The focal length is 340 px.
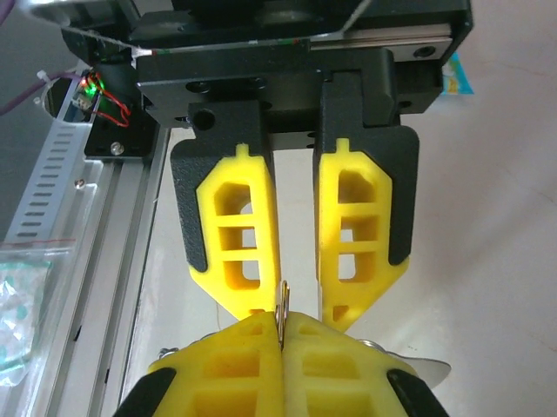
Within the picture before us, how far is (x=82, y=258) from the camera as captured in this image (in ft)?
0.994

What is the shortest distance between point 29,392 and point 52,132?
25.9cm

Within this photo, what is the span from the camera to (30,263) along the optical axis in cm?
29.1

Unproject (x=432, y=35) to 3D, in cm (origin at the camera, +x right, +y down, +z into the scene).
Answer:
(4.5, -5.0, 9.8)

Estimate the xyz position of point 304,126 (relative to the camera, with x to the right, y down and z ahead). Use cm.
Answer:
(1.0, -3.0, 12.7)

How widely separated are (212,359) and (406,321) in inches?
10.19

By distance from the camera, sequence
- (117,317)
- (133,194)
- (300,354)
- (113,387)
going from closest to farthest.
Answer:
(300,354)
(113,387)
(117,317)
(133,194)

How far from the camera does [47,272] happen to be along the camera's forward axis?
0.945ft

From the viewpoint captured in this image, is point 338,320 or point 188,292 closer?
point 338,320

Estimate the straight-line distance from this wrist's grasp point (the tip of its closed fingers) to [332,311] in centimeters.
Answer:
1.9

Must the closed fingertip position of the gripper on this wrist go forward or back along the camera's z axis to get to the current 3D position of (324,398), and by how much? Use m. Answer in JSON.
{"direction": "back", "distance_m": 0.035}

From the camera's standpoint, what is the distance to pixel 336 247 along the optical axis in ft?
0.332

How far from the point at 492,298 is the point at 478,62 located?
1.103 ft

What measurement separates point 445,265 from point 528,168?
168mm

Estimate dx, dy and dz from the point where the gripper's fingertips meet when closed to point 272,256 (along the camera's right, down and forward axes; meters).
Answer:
(-0.003, -0.019, 0.009)

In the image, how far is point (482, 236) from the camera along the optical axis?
332 millimetres

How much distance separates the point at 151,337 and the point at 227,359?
9.17 inches

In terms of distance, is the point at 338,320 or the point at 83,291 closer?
the point at 338,320

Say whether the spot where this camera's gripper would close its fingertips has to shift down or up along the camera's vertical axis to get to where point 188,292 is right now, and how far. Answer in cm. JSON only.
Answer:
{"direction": "down", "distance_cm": 3.9}

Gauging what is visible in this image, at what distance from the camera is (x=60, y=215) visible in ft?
1.059

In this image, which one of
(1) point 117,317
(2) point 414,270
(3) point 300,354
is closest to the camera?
(3) point 300,354

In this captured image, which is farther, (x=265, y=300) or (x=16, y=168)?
(x=16, y=168)

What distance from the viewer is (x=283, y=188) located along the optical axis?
1.149 feet

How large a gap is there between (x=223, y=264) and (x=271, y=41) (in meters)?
0.065

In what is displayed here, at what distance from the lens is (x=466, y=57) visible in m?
0.469

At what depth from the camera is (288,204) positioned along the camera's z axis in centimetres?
34.0

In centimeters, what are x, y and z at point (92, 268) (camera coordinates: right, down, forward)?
(-16.3, 5.4, 30.0)
